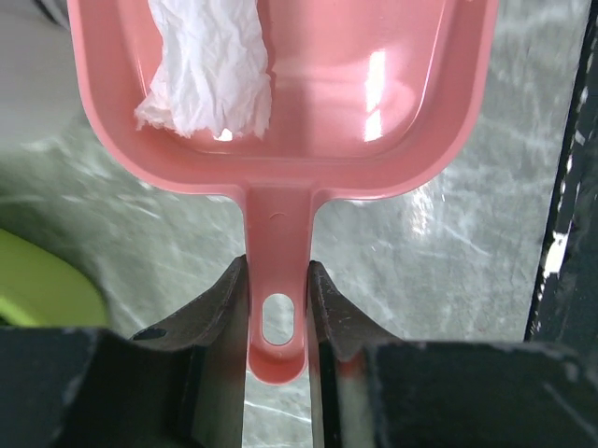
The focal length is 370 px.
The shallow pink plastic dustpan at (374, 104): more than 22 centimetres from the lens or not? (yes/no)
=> no
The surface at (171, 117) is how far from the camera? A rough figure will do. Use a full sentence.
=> The range from the camera to the surface at (171, 117) is 14 centimetres.
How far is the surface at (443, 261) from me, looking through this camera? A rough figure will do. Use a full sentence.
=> In camera coordinates, the surface at (443, 261) has a depth of 24 centimetres.
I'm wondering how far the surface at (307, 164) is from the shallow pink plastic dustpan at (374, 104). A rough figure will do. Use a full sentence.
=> Going straight from the shallow pink plastic dustpan at (374, 104) to the surface at (307, 164) covers 4 centimetres.
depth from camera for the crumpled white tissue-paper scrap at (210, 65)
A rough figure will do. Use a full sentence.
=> Seen from the camera, the crumpled white tissue-paper scrap at (210, 65) lies at a depth of 13 centimetres.
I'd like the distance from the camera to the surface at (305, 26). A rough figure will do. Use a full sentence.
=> The distance between the camera and the surface at (305, 26) comes out to 14 centimetres.
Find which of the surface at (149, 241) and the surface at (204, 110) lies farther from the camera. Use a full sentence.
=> Between the surface at (149, 241) and the surface at (204, 110), the greater distance from the camera belongs to the surface at (149, 241).
